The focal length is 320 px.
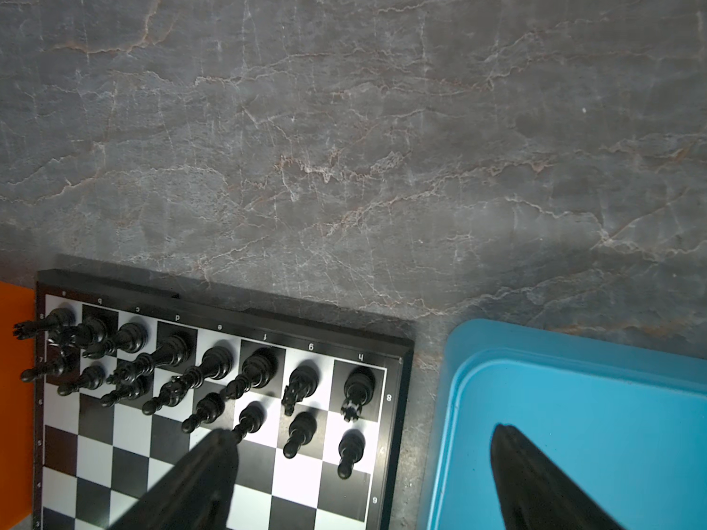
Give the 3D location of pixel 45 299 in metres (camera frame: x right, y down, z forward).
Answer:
(-0.225, 0.024, 0.238)

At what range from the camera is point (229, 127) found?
0.700 ft

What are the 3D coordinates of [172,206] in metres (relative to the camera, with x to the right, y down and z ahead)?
(-0.128, -0.039, 0.228)

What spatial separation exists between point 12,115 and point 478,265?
14.19 inches

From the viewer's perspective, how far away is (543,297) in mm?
181

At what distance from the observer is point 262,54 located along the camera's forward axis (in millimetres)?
204

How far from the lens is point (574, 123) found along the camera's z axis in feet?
0.557

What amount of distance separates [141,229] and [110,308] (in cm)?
5.6

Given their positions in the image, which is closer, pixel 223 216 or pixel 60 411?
pixel 223 216

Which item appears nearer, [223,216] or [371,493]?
[371,493]

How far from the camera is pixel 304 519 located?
0.208 metres

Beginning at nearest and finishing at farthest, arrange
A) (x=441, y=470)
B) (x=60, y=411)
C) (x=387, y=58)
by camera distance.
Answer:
(x=441, y=470), (x=387, y=58), (x=60, y=411)

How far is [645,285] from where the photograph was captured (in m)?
0.169

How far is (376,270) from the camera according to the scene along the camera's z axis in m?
0.200

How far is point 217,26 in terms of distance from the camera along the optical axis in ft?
0.686

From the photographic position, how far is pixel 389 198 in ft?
0.639

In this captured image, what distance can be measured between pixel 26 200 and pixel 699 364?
1.485 ft

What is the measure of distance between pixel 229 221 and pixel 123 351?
0.114m

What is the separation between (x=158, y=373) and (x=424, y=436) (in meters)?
0.183

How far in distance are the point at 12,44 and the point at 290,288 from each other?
0.909ft

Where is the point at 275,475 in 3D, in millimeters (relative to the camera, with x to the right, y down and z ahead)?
(-50, 128, 209)

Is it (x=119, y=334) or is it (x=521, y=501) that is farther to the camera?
(x=119, y=334)

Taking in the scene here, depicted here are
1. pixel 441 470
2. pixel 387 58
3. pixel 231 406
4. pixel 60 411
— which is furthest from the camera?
pixel 60 411
